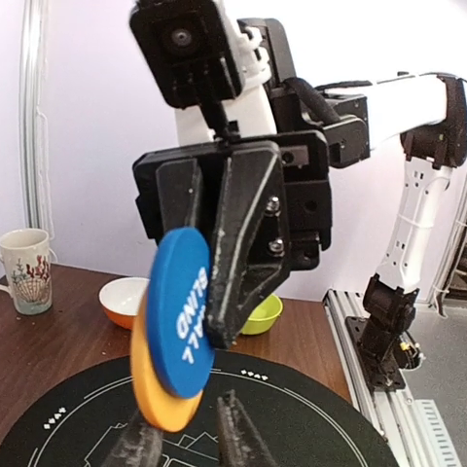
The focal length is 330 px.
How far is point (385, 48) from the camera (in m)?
0.49
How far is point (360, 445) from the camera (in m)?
0.33
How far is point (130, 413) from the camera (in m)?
0.38
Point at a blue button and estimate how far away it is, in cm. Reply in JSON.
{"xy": [181, 349], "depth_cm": 7.9}
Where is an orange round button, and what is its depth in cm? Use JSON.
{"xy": [170, 413], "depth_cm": 7.6}
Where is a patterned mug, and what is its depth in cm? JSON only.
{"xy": [25, 250], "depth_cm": 49.0}
